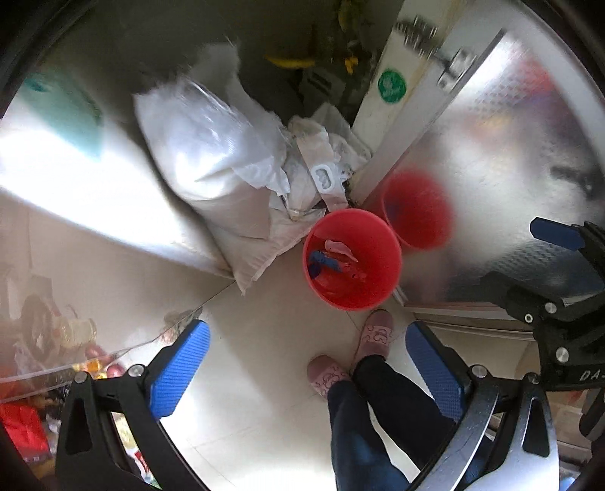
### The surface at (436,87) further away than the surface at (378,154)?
no

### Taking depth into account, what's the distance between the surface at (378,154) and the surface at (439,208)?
They're about 13.4 cm apart.

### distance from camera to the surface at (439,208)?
I'd say 31.2 cm.

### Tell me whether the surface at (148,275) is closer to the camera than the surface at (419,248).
yes

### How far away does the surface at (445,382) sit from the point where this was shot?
It's roughly 6.3 cm from the lens.

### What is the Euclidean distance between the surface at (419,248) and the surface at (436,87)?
31.9 cm or so.

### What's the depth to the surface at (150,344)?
I'd estimate 61.2 cm.

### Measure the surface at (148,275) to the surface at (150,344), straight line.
Straight line: 59.3 cm.

